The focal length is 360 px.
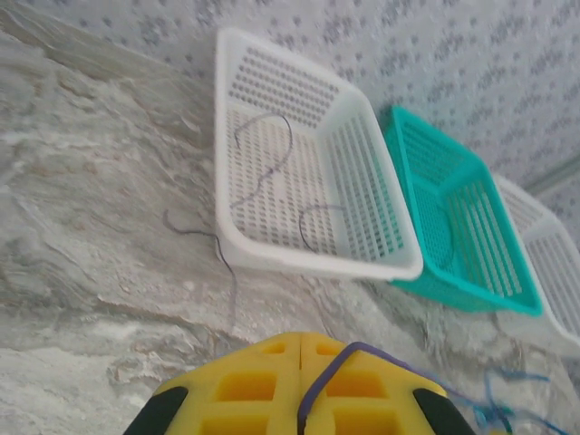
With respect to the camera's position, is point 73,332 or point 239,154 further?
point 239,154

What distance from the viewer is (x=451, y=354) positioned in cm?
53.3

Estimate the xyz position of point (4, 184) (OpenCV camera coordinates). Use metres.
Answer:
(-0.270, -0.031, 0.327)

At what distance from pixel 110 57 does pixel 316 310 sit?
435 millimetres

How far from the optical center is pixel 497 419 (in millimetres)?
513

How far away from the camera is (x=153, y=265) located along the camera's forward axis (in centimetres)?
36.3

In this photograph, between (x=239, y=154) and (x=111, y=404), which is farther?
(x=239, y=154)

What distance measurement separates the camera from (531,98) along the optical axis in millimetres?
658

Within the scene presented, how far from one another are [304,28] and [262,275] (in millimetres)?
363

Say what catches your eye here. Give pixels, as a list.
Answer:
- purple cable (354, 345)

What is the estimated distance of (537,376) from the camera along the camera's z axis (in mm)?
623

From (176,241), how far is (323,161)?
0.978 feet

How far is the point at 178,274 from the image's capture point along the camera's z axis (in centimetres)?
37.3

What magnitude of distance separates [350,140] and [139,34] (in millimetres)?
349

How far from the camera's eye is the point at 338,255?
50.5 centimetres

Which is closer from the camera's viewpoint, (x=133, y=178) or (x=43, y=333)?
(x=43, y=333)

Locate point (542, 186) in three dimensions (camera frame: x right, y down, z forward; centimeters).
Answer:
(60.4, -7.8, 85.6)

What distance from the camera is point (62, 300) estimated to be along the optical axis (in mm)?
304
